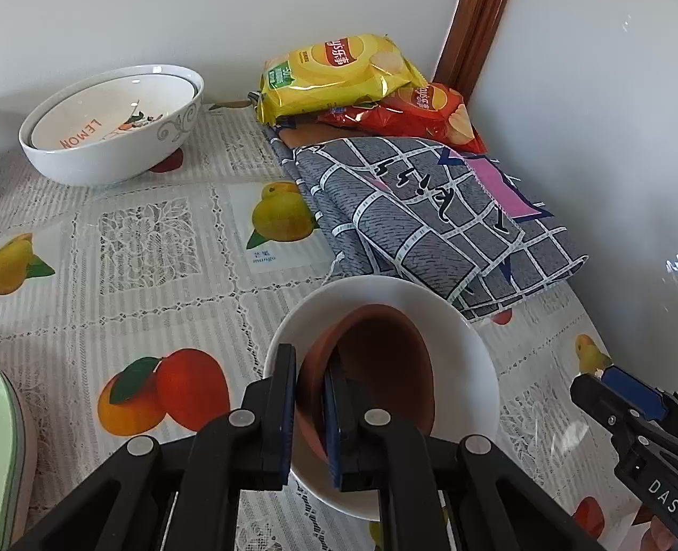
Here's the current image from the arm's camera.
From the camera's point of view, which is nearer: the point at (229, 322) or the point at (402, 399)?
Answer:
the point at (402, 399)
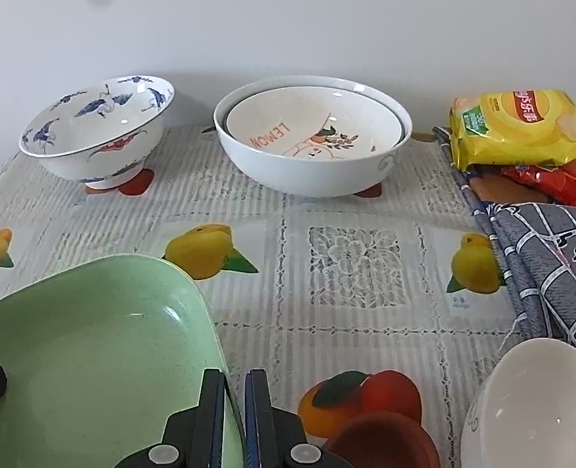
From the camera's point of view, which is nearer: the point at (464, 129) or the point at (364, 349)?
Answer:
the point at (364, 349)
